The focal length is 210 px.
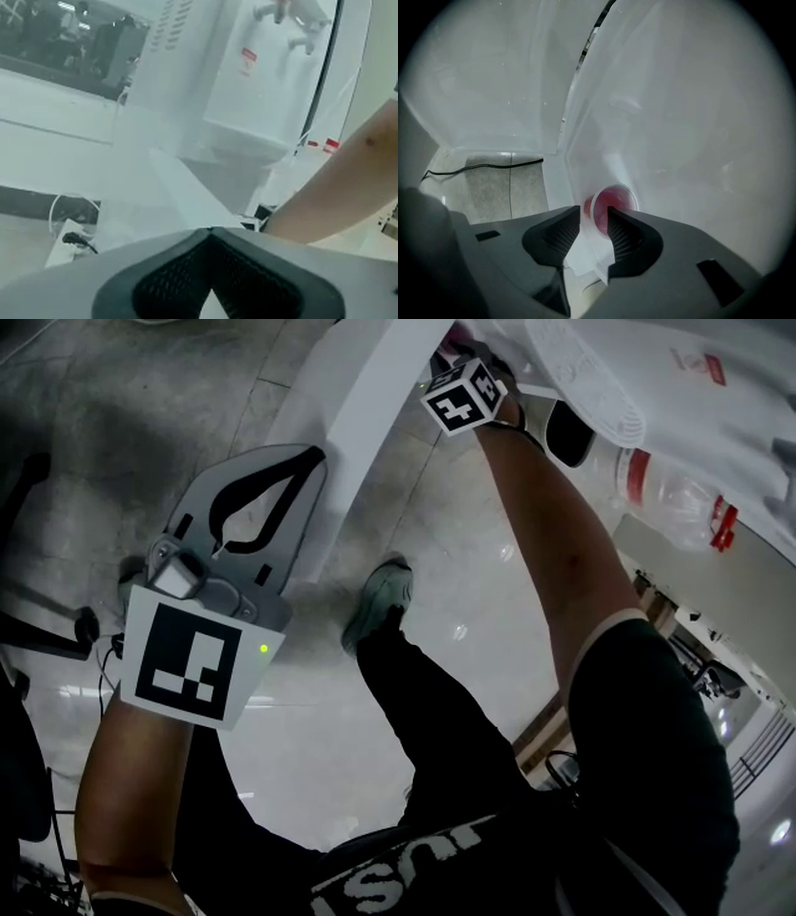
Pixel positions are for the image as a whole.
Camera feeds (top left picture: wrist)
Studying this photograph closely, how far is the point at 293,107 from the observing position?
1.285ft

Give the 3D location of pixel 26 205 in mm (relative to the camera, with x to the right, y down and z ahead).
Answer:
(-506, 150, 523)

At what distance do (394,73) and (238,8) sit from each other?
1435mm

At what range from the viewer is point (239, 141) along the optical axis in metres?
0.32

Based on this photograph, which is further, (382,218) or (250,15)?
(382,218)

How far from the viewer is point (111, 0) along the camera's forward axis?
690 millimetres

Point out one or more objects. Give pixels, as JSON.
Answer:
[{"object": "dispenser", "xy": [230, 57]}]

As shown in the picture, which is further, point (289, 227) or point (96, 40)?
point (96, 40)

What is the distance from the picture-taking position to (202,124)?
0.858 feet

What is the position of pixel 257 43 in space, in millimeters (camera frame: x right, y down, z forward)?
(93, -182, 290)

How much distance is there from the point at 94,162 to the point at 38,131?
183mm

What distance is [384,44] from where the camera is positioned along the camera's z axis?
38.31 inches

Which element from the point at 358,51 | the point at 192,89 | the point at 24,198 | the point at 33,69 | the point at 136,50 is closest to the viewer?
the point at 192,89

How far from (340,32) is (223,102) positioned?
1668 mm

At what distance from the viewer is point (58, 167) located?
21.61 inches

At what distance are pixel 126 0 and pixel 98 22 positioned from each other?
0.16 m

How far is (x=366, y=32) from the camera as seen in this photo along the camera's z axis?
1066 mm

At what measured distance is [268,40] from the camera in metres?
0.30
